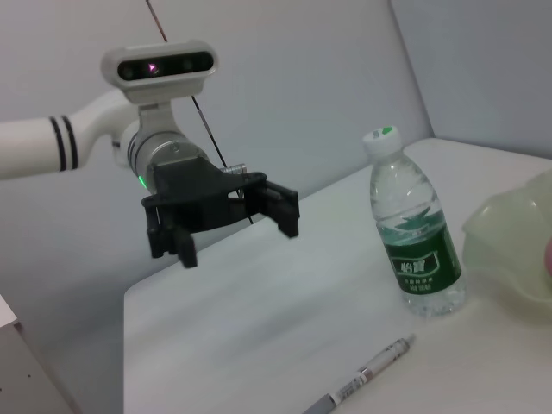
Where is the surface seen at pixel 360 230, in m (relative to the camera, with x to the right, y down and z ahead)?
(0.106, 0.030, 0.705)

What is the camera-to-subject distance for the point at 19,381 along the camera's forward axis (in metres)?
1.462

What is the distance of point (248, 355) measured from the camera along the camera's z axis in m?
0.543

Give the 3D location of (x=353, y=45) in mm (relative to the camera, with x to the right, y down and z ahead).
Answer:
(118, -270, 866)

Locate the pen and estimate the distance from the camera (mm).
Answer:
(366, 375), 440 mm

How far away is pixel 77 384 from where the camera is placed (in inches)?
34.05

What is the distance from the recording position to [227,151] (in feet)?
2.816

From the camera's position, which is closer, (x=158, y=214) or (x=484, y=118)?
(x=158, y=214)

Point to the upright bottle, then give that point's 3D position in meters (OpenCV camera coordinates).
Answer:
(414, 228), at (0.114, 0.017, 0.449)

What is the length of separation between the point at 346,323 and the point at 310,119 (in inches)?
17.40

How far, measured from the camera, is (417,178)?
44.9cm

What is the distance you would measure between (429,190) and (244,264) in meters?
0.363

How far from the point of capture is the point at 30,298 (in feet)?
2.645

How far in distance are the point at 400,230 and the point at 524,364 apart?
138 millimetres

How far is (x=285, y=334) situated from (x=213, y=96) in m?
0.428

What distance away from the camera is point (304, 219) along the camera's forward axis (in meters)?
0.820

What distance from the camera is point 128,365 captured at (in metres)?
0.622

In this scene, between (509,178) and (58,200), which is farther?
(58,200)

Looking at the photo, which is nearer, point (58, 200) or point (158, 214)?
point (158, 214)
